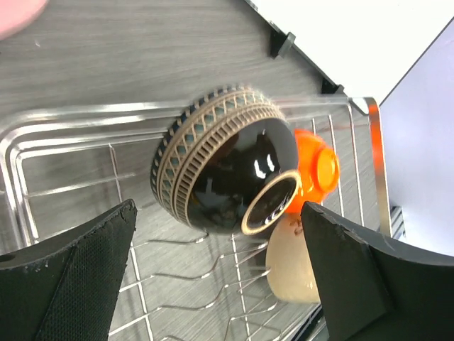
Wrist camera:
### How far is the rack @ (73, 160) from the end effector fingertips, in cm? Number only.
14.8

